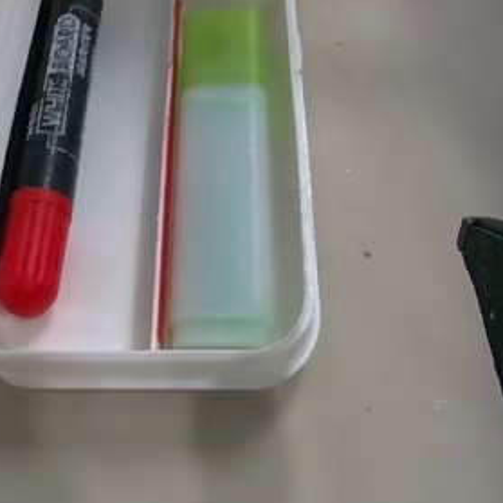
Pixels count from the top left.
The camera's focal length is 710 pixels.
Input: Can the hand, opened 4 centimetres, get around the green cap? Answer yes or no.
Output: Yes
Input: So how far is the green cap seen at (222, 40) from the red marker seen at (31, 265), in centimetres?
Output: 9.4
